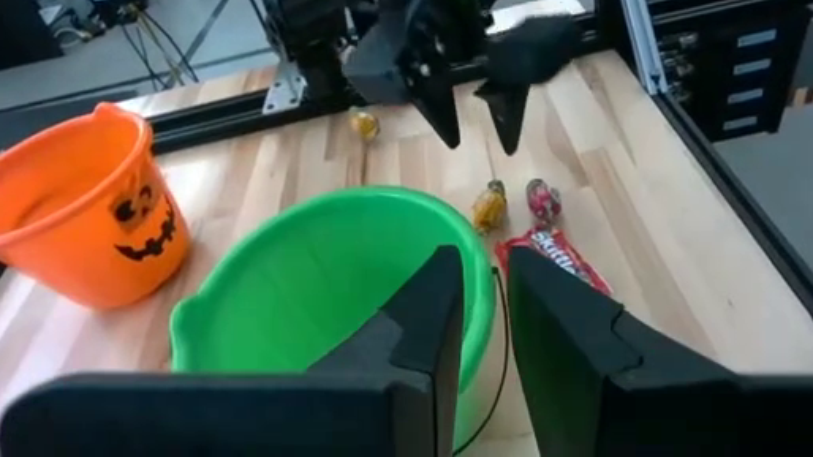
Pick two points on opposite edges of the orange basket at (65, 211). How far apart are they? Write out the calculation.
True size ≈ 17.3 cm
Opposite edges: (25, 139), (102, 307)
Size in the image = √((102 − 25)² + (307 − 139)²) = 185 px
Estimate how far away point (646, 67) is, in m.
0.54
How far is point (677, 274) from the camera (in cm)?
37.7
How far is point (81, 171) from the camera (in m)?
0.50
